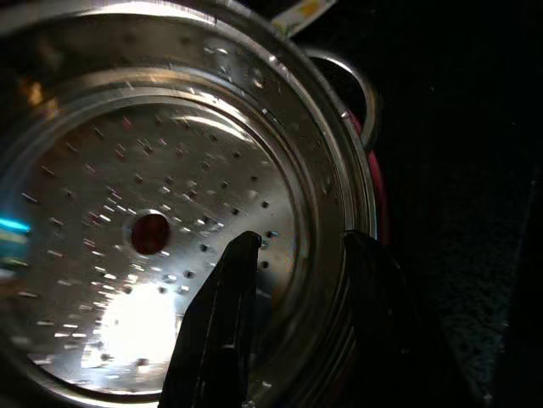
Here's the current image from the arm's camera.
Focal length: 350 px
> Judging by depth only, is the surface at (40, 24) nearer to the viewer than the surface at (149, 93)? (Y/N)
Y
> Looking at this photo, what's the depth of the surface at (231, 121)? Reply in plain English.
I'd estimate 18.6 centimeters.
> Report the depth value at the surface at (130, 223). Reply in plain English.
It's roughly 17.8 centimeters from the lens.
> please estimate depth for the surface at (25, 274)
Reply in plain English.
16.8 centimeters from the camera.
